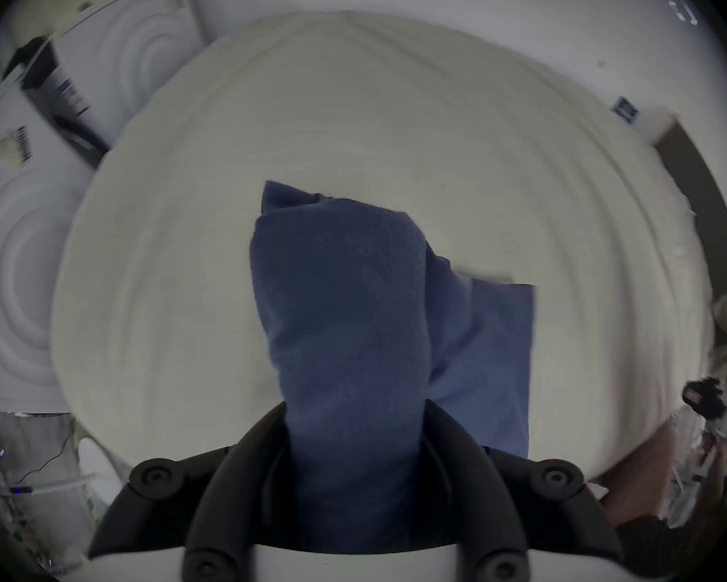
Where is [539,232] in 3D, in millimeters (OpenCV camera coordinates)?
(199, -62, 222)

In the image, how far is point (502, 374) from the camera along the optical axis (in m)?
0.18

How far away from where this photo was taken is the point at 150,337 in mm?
180

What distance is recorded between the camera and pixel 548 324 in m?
0.20

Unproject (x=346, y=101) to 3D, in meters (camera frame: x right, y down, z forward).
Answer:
(-0.020, -0.252, 0.257)

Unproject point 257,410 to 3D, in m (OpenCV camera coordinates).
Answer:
(-0.086, 0.100, 0.174)

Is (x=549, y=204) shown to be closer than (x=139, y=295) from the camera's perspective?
No

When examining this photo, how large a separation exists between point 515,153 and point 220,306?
391mm

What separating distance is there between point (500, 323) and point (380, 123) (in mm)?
256

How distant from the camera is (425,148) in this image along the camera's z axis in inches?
9.44

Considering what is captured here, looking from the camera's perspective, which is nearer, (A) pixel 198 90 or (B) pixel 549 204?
(B) pixel 549 204

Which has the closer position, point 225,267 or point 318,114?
point 225,267

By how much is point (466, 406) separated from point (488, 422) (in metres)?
0.04

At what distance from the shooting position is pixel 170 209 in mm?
210

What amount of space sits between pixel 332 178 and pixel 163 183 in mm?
226

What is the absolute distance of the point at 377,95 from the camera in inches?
10.36

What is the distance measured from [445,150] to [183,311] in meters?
0.33

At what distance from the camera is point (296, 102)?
0.26 meters

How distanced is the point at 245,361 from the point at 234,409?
45mm

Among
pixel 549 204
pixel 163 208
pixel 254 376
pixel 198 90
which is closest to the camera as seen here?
pixel 254 376

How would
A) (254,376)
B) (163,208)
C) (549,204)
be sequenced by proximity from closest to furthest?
(254,376) → (163,208) → (549,204)

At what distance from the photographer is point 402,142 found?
240 millimetres

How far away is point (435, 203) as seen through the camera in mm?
222
